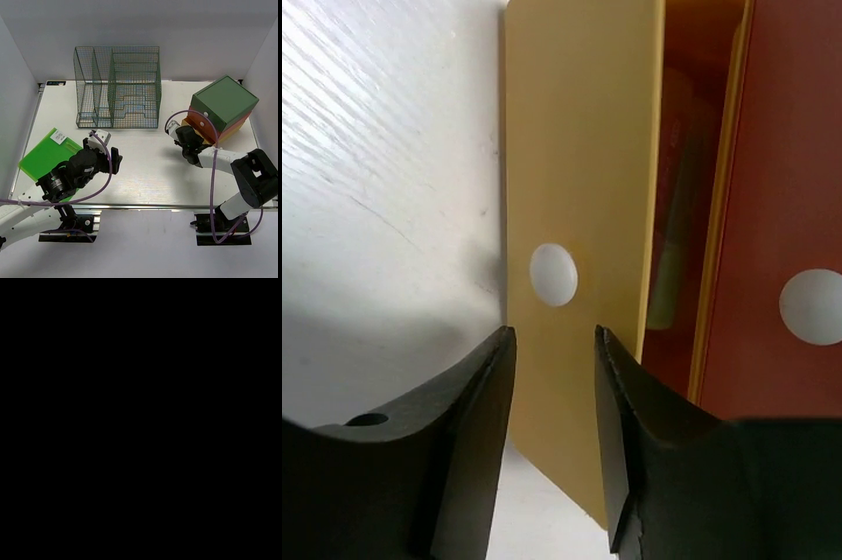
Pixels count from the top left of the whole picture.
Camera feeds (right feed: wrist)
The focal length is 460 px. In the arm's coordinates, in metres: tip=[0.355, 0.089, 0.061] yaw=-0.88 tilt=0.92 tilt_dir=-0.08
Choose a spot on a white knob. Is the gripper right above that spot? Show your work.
White knob: at (552, 274)
Going straight down, the gripper lands at: (473, 302)
Gap right in the image ≈ 0.009 m
Gap up in the image ≈ 0.017 m
Image right, in the arm's axes = (cos(yaw), sin(yaw)) = (cos(-0.88), sin(-0.88)) = (0.637, -0.771)
Image up, in the arm's axes = (-sin(yaw), cos(yaw)) = (0.771, 0.637)
Move = gap right × image right + gap up × image up = 0.009 × (0.637, -0.771) + 0.017 × (0.771, 0.637) = (0.019, 0.004) m
Target = tip + move = (0.355, 0.089) + (0.019, 0.004) = (0.374, 0.093) m
Length of the move = √(0.019² + 0.004²) = 0.019 m
Lined up (within 0.02 m)? 0.019 < 0.02, so yes
